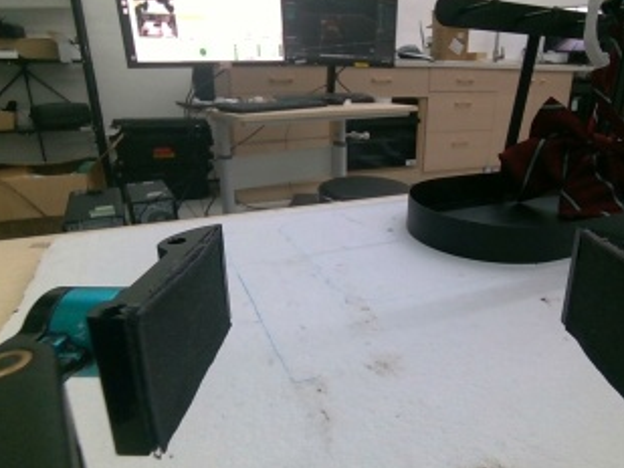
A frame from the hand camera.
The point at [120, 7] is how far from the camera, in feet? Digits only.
4.8
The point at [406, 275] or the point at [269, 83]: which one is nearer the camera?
point at [406, 275]
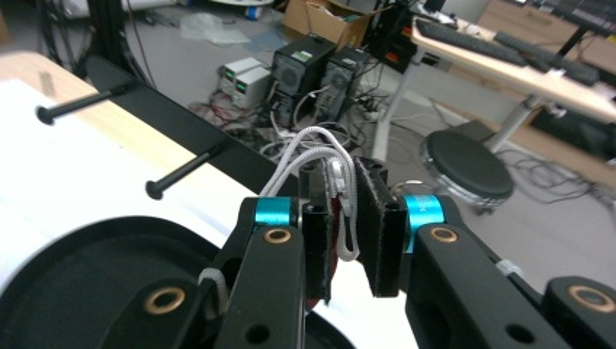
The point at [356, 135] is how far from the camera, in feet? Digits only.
5.8
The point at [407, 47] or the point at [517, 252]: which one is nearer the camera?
point at [517, 252]
